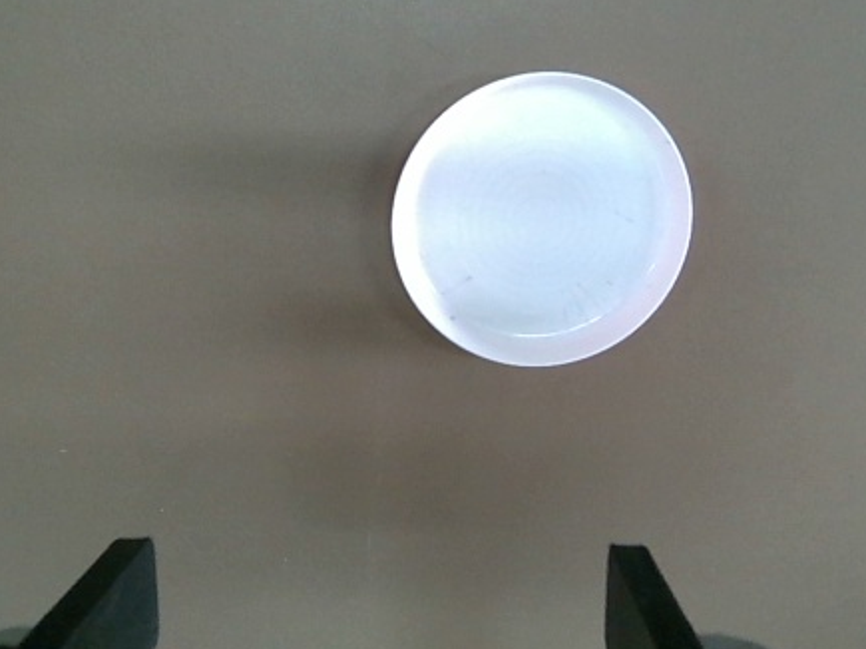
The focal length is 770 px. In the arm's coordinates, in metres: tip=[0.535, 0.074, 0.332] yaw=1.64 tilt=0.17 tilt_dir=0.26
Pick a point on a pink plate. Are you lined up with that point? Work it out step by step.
Pink plate: at (542, 219)
Spot straight below the gripper: (397, 236)
Gap right in the image ≈ 0.090 m
Gap up in the image ≈ 0.005 m
Image right, in the arm's axes = (cos(yaw), sin(yaw)) = (cos(1.64), sin(1.64)) = (-0.069, 0.998)
Image up, in the arm's axes = (-sin(yaw), cos(yaw)) = (-0.998, -0.069)
Move = gap right * image right + gap up * image up = 0.090 * (-0.069, 0.998) + 0.005 * (-0.998, -0.069) = (-0.011, 0.089) m
Target = tip + move = (0.535, 0.074) + (-0.011, 0.089) = (0.524, 0.163) m
Length of the move = sqrt((-0.011)^2 + 0.089^2) = 0.090 m
Lined up (within 0.02 m)? 0.090 >= 0.02, so no
